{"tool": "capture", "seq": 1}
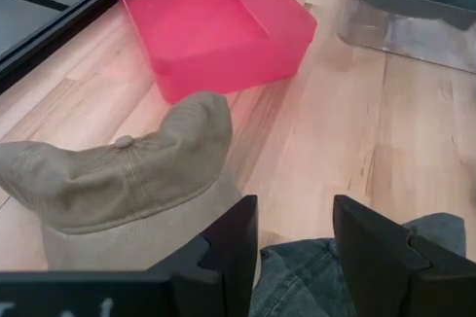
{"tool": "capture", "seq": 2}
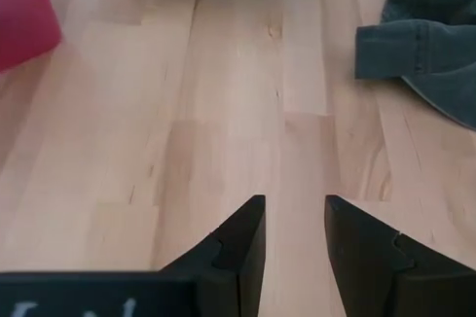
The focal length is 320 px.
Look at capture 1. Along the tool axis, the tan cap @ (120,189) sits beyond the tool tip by 8 cm.
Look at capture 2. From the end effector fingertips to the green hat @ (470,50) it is 28 cm.
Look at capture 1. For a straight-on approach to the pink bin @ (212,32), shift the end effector 9 cm to the left and 7 cm up.
